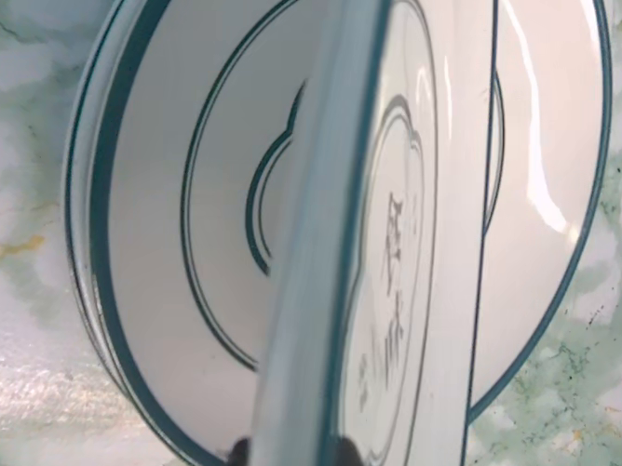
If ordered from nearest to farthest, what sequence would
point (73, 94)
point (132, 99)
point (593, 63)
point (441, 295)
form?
point (132, 99), point (73, 94), point (441, 295), point (593, 63)

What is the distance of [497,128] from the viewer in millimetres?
205

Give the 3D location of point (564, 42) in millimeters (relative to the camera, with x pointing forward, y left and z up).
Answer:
(202, -83, 59)

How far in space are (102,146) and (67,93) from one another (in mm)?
34

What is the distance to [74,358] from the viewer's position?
0.18 m

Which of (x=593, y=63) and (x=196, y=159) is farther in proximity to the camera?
(x=593, y=63)

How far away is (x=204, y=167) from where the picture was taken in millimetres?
153

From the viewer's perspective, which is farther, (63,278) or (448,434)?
(448,434)

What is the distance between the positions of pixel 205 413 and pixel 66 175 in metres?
0.07

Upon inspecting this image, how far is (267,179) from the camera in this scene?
0.555ft

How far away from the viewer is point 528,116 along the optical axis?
8.21 inches

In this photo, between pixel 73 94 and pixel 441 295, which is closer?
pixel 73 94

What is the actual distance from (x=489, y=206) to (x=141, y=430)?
0.13 meters

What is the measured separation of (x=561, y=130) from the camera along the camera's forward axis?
21.6 centimetres

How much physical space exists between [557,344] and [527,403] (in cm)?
3.0

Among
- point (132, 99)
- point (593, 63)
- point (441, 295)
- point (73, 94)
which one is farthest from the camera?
point (593, 63)

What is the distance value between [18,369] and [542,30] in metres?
0.18

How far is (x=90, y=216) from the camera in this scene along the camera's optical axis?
0.441 feet

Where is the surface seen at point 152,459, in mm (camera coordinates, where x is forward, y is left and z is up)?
(208, 50, -64)

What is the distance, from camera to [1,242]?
159mm

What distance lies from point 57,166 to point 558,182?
6.50 inches

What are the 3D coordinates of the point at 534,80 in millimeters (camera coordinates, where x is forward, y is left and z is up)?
(203, -73, 48)

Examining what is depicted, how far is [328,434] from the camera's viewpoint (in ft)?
0.25
